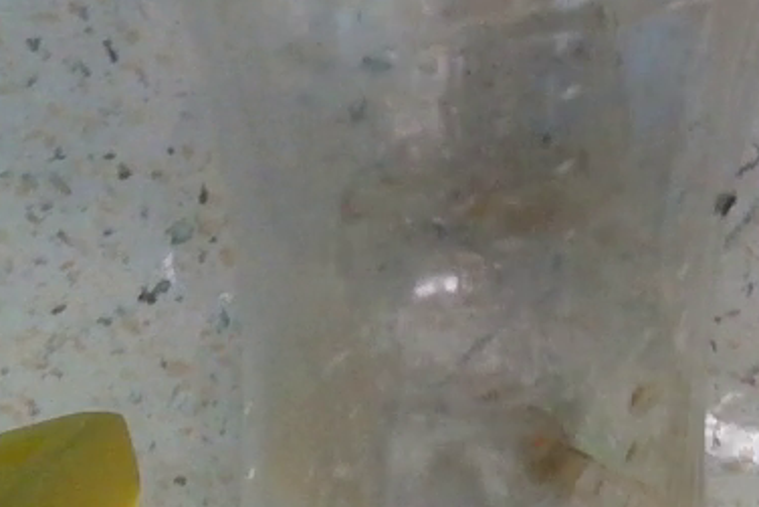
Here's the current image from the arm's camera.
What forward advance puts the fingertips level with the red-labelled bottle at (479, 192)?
3.8 centimeters
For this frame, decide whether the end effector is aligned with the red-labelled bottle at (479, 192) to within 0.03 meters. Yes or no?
yes
